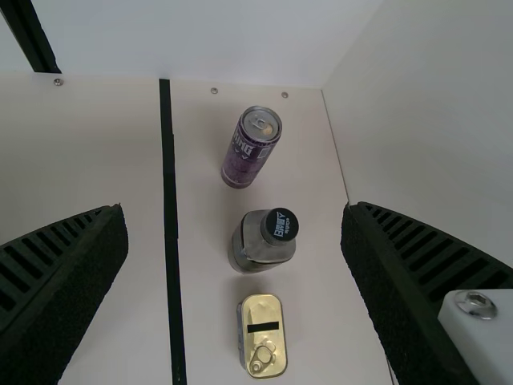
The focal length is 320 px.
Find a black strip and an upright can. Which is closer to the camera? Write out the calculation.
Black strip: at (171, 200), depth ~ 48.7 cm
Upright can: at (248, 152), depth ~ 41.4 cm
Depths: 41.4 < 48.7
Answer: upright can
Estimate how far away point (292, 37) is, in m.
0.520
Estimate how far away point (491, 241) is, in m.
0.338
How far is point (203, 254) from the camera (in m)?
0.469
